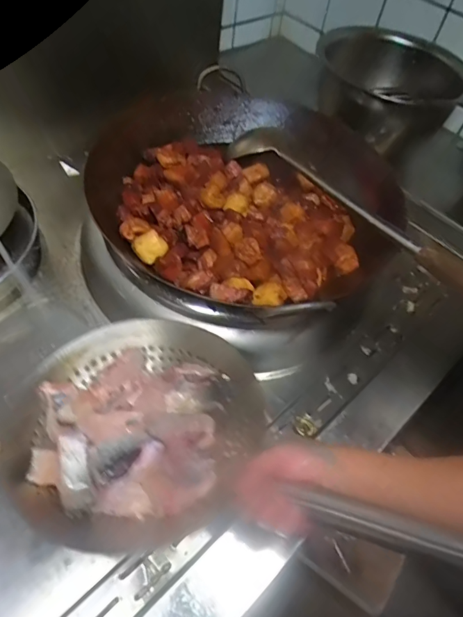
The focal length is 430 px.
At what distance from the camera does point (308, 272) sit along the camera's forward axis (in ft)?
1.962

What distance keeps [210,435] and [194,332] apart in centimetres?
13.9

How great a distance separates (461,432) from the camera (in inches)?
30.88

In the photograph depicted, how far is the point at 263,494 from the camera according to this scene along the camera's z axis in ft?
1.347

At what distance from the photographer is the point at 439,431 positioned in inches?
31.83

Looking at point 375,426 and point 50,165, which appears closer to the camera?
point 375,426

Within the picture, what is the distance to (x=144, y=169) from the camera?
0.686 meters

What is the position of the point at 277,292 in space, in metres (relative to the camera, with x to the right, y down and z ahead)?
(0.060, -0.020, 0.557)

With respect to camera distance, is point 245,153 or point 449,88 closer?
point 245,153

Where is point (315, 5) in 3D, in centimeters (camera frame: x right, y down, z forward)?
(18.9, -68.4, 97.4)

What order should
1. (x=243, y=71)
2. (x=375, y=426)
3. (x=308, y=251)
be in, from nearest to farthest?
(x=375, y=426)
(x=308, y=251)
(x=243, y=71)

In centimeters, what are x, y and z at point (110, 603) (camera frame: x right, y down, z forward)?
(-13.1, 32.0, 46.7)

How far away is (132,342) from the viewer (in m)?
0.600

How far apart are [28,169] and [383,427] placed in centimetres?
77.3

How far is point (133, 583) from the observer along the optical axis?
0.478m

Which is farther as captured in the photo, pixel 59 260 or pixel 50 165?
pixel 50 165

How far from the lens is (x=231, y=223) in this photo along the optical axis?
2.045 feet

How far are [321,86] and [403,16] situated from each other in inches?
10.16

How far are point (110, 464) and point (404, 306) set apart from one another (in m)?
0.527

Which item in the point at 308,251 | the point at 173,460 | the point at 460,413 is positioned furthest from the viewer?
the point at 460,413

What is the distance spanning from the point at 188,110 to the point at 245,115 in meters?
0.100

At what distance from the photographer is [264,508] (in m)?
0.411

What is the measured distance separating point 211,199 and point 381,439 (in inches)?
15.94
